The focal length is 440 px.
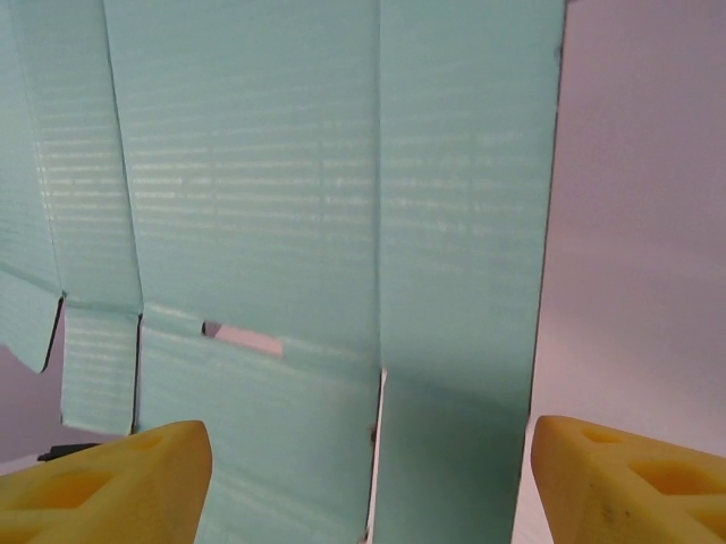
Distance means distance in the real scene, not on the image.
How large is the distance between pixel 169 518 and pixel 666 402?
237 mm

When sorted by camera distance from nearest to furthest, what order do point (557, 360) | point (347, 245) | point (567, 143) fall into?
point (347, 245) → point (557, 360) → point (567, 143)

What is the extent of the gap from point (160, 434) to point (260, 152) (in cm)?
7.4

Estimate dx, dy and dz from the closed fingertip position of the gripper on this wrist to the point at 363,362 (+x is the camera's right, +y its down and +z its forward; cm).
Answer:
(-0.1, -1.3, 1.7)

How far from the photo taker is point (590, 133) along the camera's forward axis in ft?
1.180

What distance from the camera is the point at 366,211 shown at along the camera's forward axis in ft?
0.341

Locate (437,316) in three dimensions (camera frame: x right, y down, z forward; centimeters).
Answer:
(1.6, 1.0, 9.6)

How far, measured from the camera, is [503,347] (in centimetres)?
9.0

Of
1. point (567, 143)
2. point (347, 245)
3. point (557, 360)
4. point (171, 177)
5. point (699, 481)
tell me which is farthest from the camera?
point (567, 143)

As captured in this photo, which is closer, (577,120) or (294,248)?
(294,248)

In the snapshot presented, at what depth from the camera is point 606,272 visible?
11.17 inches

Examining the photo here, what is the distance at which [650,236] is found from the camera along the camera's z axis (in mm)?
275

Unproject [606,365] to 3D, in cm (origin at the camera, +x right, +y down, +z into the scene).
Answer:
(13.8, 5.4, 25.2)

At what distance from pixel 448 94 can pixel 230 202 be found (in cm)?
6.9

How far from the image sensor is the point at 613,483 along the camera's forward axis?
65mm

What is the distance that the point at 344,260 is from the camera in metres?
0.110

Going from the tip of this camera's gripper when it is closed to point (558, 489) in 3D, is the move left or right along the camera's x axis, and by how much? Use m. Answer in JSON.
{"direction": "right", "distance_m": 0.036}

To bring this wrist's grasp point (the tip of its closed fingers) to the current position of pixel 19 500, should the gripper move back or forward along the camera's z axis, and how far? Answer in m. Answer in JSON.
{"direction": "back", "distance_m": 0.031}

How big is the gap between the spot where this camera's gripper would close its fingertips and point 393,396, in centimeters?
1.4

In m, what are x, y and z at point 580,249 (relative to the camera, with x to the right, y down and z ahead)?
(0.150, -0.015, 0.307)

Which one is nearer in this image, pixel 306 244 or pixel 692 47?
pixel 306 244

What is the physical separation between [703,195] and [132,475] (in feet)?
1.050

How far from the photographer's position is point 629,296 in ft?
0.867

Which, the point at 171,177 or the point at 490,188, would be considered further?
the point at 171,177

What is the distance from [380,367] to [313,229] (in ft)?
0.127

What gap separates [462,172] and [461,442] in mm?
58

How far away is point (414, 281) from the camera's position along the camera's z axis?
3.85 inches
